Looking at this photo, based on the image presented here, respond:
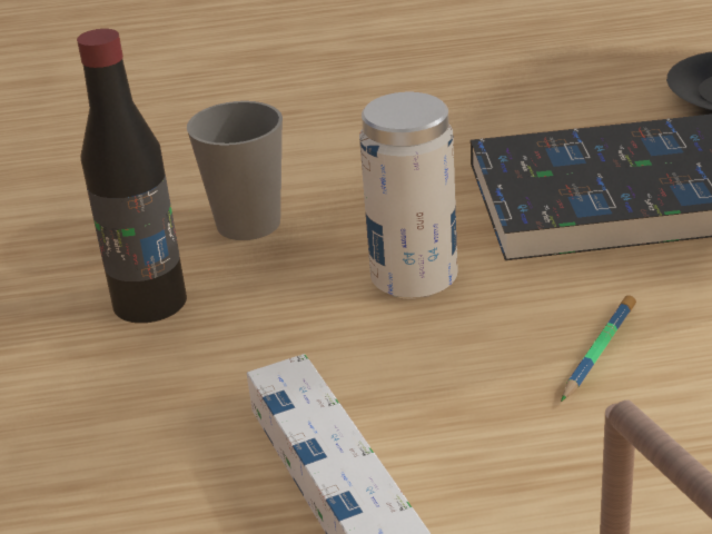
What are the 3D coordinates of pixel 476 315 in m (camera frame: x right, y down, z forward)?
(0.094, 0.038, 1.001)

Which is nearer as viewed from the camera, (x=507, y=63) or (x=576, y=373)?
(x=576, y=373)

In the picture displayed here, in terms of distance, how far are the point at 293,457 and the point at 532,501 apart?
0.16 m

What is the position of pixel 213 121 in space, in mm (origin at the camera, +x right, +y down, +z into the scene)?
(-124, -126, 1118)

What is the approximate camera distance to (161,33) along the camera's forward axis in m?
1.52

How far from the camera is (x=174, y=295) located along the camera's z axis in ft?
3.36

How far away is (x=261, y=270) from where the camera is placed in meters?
1.08

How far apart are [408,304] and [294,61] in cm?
49.2

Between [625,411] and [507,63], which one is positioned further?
[507,63]

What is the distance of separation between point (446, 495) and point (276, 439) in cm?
12.3

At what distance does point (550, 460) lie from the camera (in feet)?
2.81

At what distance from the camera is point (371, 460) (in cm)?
81.7

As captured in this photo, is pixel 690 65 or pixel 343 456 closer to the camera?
pixel 343 456

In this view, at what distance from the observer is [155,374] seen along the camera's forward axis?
968 millimetres

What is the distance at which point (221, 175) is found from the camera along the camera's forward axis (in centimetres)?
107.5

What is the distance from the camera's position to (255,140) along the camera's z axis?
1057mm

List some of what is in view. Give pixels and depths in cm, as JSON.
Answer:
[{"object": "bottle", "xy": [127, 190], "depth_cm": 95.9}, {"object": "cup", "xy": [240, 166], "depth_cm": 106.8}, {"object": "jar", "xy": [409, 194], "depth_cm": 96.5}]

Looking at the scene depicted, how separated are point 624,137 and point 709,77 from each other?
7.90 inches
